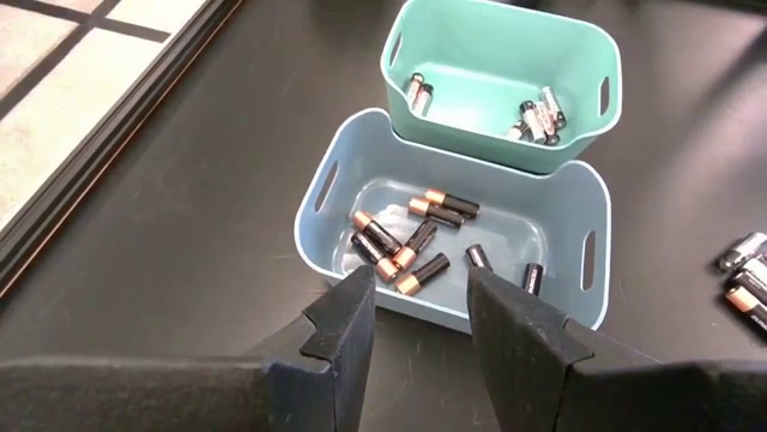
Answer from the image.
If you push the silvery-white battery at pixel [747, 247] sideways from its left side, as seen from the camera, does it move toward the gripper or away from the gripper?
Away from the gripper.

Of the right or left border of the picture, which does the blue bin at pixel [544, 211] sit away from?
Left.

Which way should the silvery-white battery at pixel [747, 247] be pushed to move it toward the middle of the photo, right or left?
Left.

